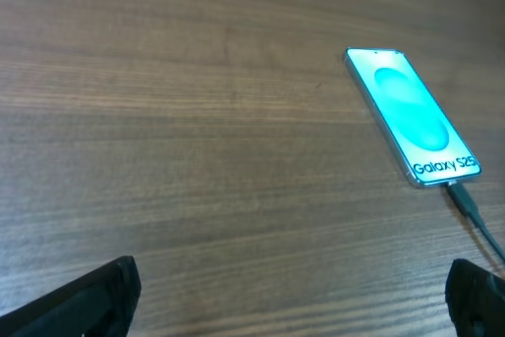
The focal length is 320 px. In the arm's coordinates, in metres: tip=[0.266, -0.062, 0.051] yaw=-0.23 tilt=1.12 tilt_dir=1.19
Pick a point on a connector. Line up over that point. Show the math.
Connector: at (459, 192)
Where the gripper would land: (251, 316)
Gap right in the picture ≈ 0.145 m
Gap up in the picture ≈ 0.091 m
Picture right, in the arm's axes = (cos(yaw), sin(yaw)) = (cos(-0.23), sin(-0.23)) = (0.974, -0.228)
Picture up, in the arm's axes = (-sin(yaw), cos(yaw)) = (0.228, 0.974)
Move = gap right × picture right + gap up × picture up = 0.145 × (0.974, -0.228) + 0.091 × (0.228, 0.974) = (0.162, 0.056) m
Goal = tip + move = (0.266, -0.062) + (0.162, 0.056) = (0.428, -0.006) m
Length of the move = √(0.162² + 0.056²) = 0.171 m
Lined up before moving (within 0.02 m)? 0.171 ≥ 0.02, so no
